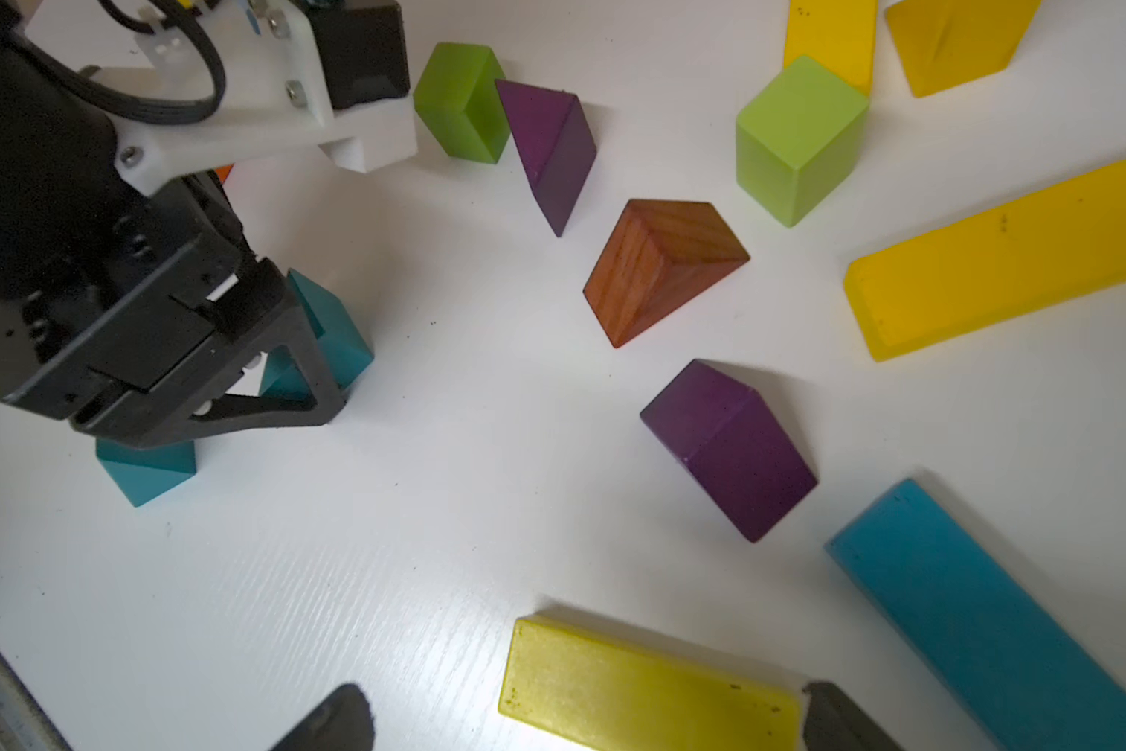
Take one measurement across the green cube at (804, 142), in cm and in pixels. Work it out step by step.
True size: about 4.0 cm
Edges: (757, 95), (842, 180)
Apparent size = sqrt((842 - 757)^2 + (180 - 95)^2) = 120 px
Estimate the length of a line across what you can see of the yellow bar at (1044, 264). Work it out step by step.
True size: about 3.1 cm
Edges: (1020, 198), (1058, 302)
Apparent size = sqrt((1058 - 1020)^2 + (302 - 198)^2) = 111 px
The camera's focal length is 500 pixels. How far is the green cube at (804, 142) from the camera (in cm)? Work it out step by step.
Distance from the camera = focal length * true size / apparent size = 500 * 4.0 / 120 = 16.7 cm
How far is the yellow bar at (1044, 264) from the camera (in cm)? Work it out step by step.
Distance from the camera = focal length * true size / apparent size = 500 * 3.1 / 111 = 14.0 cm
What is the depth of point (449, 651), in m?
0.186
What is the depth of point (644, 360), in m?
0.190
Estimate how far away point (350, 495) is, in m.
0.214
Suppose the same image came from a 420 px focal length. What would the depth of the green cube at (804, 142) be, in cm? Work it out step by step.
Distance from the camera = focal length * true size / apparent size = 420 * 4.0 / 120 = 14.0 cm
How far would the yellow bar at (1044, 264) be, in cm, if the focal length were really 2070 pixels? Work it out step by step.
Distance from the camera = focal length * true size / apparent size = 2070 * 3.1 / 111 = 57.8 cm
